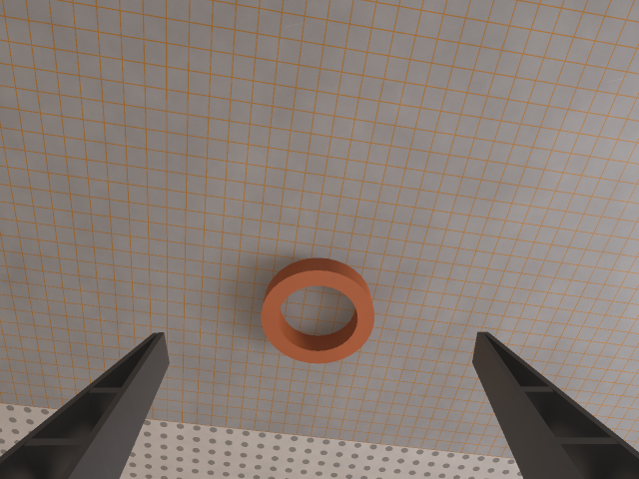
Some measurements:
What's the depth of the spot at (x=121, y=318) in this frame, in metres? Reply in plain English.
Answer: Looks like 0.431 m.
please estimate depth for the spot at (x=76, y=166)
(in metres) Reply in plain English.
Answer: Around 0.362 m.
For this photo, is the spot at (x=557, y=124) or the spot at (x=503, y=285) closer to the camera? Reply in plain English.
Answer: The nearer one is the spot at (x=557, y=124).
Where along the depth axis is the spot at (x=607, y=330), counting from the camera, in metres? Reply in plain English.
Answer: Close to 0.437 m.
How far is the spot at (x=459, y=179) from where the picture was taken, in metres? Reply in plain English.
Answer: Its depth is about 0.367 m.
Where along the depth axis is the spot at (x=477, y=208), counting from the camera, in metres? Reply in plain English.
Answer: 0.378 m.
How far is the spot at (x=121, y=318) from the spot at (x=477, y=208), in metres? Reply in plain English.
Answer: Straight line: 0.365 m.
